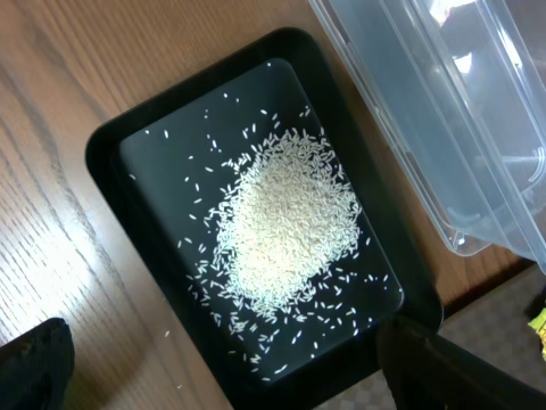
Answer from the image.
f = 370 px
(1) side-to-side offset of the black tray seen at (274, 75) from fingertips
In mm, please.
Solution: right: 42
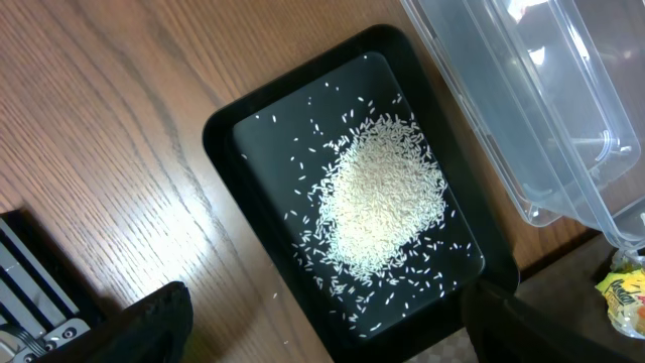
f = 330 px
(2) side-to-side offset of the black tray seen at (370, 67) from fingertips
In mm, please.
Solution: right: 42
